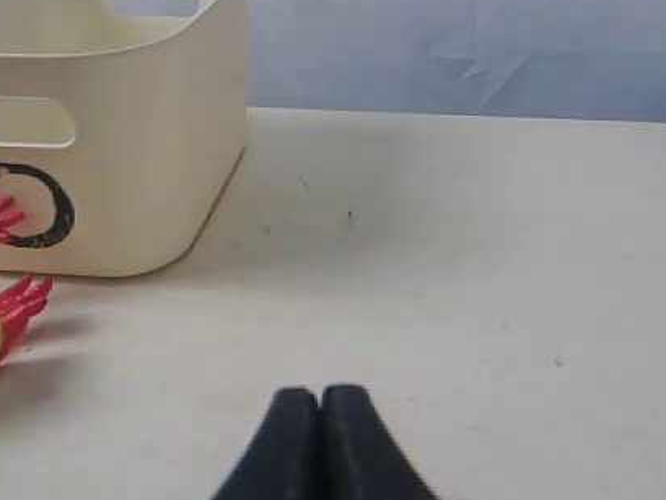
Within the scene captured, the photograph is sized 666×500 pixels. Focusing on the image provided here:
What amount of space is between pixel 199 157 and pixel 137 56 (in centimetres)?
10.0

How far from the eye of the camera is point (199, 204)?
50.4 centimetres

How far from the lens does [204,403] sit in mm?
388

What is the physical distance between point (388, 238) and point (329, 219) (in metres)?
0.05

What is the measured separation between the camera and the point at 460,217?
1.742 ft

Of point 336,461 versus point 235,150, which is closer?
point 336,461

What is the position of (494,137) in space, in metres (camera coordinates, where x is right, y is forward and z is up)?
(0.128, 0.636, 0.089)

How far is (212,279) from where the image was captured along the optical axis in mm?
477

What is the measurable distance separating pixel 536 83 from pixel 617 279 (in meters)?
0.35

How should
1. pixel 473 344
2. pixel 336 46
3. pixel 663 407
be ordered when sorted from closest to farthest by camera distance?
pixel 663 407, pixel 473 344, pixel 336 46

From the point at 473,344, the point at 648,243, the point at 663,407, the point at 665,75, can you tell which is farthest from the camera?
the point at 665,75

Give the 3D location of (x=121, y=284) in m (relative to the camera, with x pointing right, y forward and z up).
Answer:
(-0.125, 0.474, -0.020)

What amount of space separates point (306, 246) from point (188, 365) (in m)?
0.13

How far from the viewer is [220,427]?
1.229 ft

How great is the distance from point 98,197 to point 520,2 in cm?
46.0

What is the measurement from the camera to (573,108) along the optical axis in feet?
2.53

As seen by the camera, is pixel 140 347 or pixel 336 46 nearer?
pixel 140 347

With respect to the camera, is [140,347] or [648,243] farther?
[648,243]

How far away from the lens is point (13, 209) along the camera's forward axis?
0.45 meters

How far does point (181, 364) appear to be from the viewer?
1.354 ft

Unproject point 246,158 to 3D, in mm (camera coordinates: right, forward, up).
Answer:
(-66, 613, 70)

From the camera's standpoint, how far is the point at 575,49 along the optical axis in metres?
0.74

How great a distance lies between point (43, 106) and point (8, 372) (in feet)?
0.47
